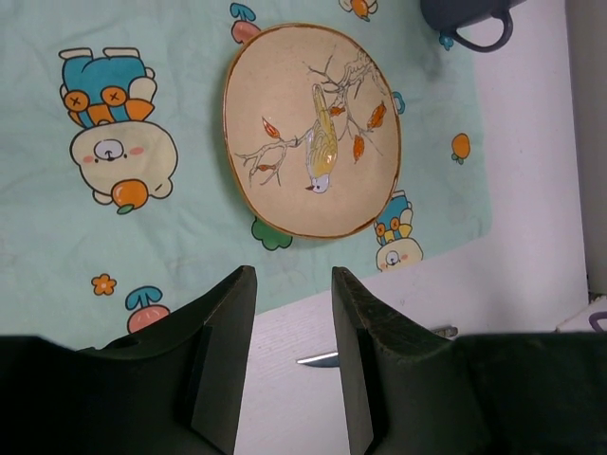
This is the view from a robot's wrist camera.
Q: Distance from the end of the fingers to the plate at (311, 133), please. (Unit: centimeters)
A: About 23.2 cm.
